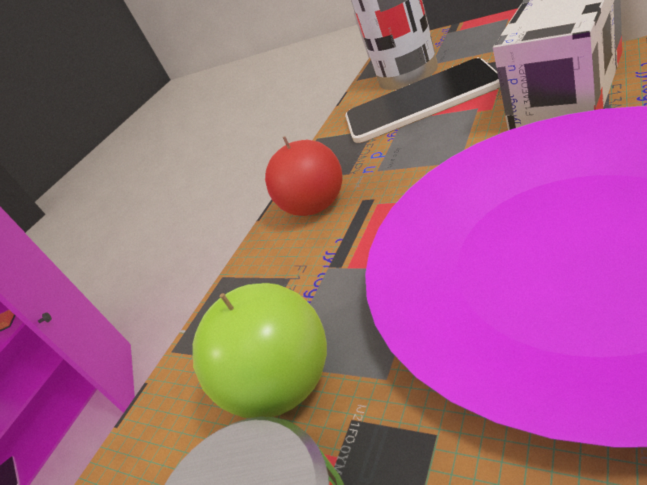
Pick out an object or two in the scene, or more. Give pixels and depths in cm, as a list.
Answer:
- phone (421, 99): 48.1 cm

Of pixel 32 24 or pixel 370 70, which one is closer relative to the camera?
pixel 370 70

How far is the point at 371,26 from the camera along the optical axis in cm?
50.4

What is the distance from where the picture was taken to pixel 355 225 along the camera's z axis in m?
0.383

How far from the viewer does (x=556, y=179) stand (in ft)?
1.080

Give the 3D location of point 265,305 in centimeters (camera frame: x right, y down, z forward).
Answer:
(-2.9, 3.1, 25.1)

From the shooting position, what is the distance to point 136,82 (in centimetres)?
443.7

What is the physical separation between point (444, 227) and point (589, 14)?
174 millimetres

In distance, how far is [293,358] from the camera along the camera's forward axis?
0.796 ft

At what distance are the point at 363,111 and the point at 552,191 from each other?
0.239 metres

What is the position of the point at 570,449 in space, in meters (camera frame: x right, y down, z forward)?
(0.101, 0.085, 0.207)

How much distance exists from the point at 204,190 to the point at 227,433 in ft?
8.222

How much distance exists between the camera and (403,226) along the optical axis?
1.087ft

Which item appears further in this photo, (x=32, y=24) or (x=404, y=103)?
(x=32, y=24)

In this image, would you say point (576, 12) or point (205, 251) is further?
point (205, 251)

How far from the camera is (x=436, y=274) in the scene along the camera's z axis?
30.0cm

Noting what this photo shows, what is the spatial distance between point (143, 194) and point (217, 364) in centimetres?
287.4

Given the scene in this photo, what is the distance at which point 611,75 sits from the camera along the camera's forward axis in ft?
1.288
